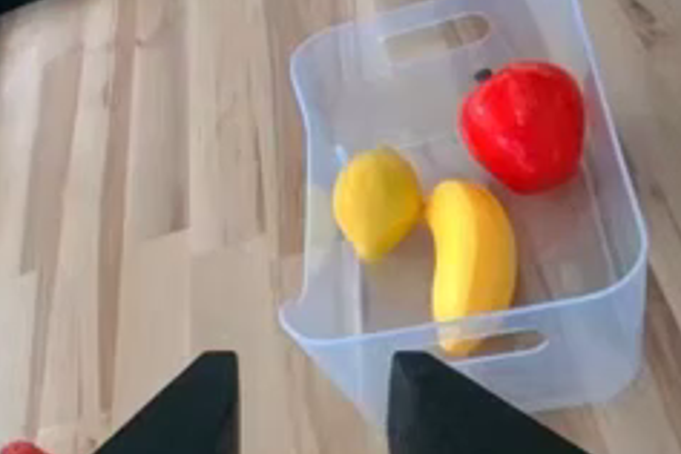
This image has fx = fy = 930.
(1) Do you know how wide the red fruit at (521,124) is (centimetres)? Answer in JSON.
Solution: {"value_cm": 5.9}
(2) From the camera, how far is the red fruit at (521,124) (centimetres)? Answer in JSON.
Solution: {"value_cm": 43.4}
